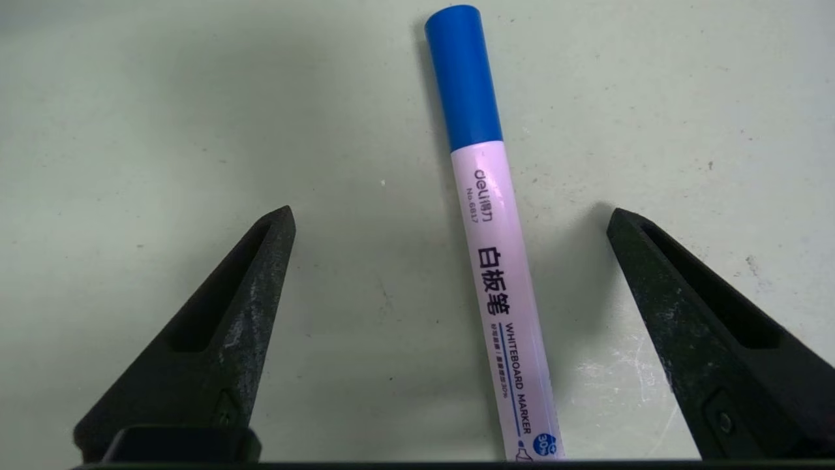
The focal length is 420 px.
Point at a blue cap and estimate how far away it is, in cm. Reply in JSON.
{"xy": [453, 25], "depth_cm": 11.1}
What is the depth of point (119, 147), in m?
0.134
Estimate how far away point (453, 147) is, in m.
0.116
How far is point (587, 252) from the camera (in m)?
0.126
